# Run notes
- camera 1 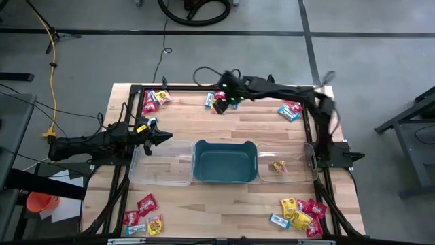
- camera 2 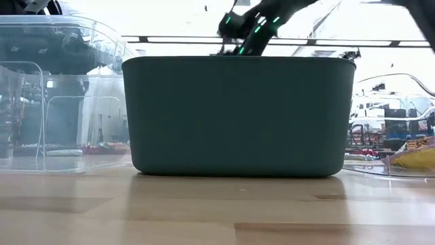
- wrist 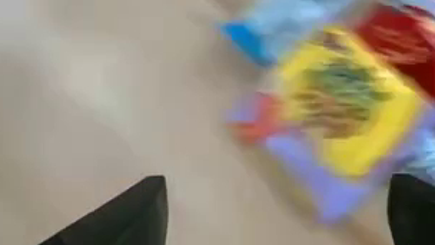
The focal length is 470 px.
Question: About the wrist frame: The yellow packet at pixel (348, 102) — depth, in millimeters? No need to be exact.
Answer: around 229 millimetres

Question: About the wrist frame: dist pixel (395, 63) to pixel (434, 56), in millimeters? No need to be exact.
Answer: around 19 millimetres

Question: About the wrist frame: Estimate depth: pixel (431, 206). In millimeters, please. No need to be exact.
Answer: around 84 millimetres

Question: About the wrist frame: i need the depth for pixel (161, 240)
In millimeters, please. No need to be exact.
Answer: around 99 millimetres

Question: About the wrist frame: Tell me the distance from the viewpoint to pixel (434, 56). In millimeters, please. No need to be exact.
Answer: around 215 millimetres

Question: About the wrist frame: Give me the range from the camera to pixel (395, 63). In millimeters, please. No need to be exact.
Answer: around 227 millimetres

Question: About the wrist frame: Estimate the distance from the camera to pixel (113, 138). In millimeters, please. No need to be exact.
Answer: around 259 millimetres

